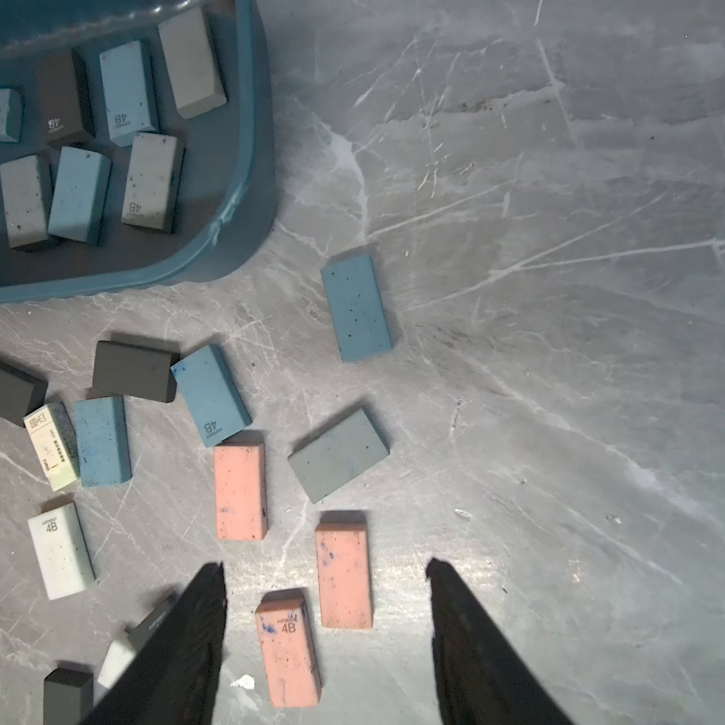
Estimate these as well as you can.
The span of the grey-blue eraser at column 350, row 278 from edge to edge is 2.4 cm.
